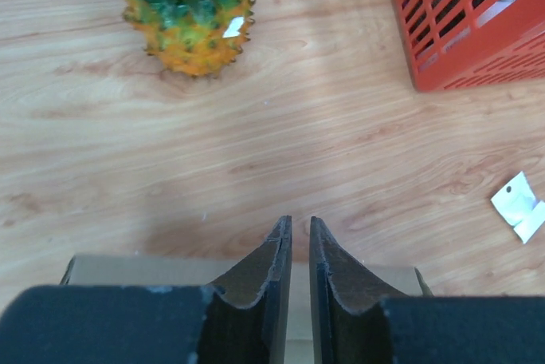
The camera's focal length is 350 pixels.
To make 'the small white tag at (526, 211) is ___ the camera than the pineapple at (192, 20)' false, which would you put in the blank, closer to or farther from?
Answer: closer to
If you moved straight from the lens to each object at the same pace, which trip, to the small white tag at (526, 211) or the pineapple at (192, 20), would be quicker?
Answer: the pineapple
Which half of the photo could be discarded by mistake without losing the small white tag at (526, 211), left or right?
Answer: left
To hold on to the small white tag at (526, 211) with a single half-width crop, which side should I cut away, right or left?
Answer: left
